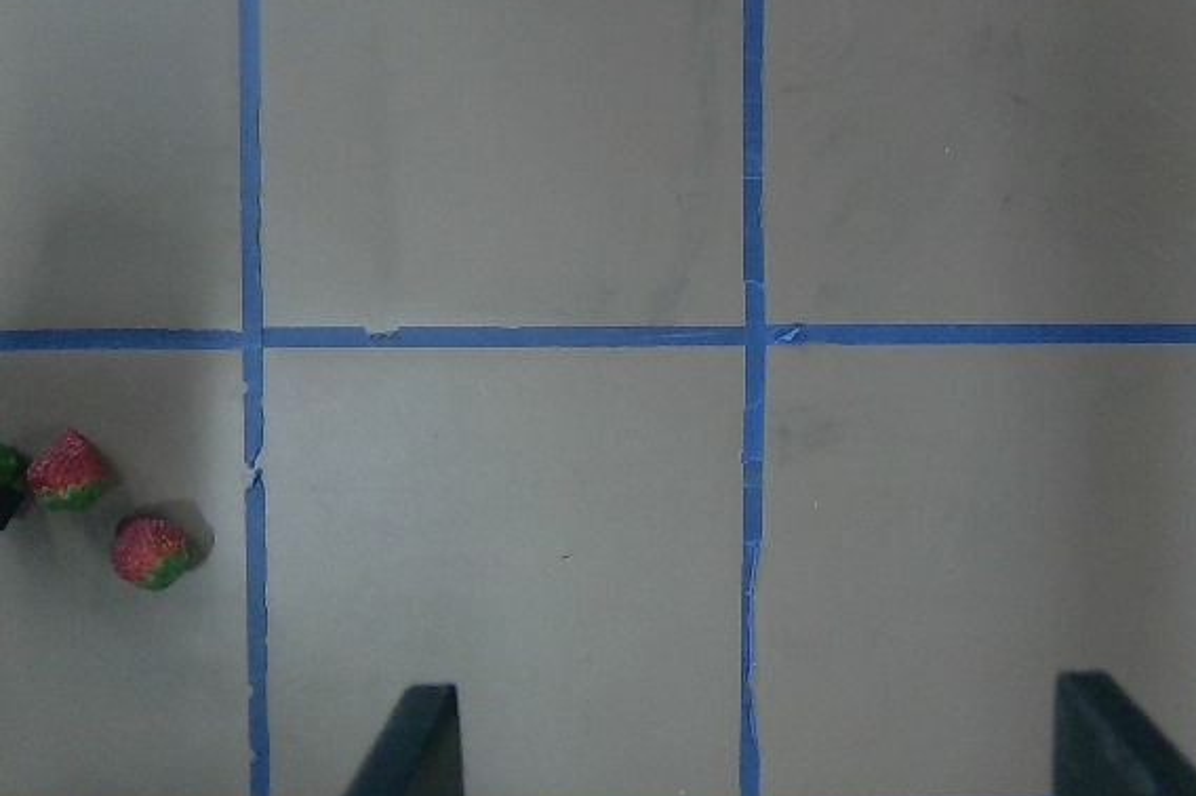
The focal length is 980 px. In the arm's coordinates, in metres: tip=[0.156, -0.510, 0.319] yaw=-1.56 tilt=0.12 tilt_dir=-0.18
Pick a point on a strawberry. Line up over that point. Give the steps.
Strawberry: at (68, 476)
Spot straight below the gripper: (695, 479)
Error right in the picture ≈ -0.288 m
Error up in the picture ≈ 0.011 m
Picture right, in the arm's axes = (cos(yaw), sin(yaw)) = (cos(-1.56), sin(-1.56)) = (0.011, -1.000)
Picture up, in the arm's axes = (-sin(yaw), cos(yaw)) = (1.000, 0.011)
Move = error right * picture right + error up * picture up = -0.288 * (0.011, -1.000) + 0.011 * (1.000, 0.011) = (0.008, 0.288) m
Goal = tip + move = (0.156, -0.510) + (0.008, 0.288) = (0.164, -0.222) m
Distance to move = sqrt(0.008^2 + 0.288^2) = 0.288 m
Lined up already (within 0.02 m)? 0.288 >= 0.02, so no
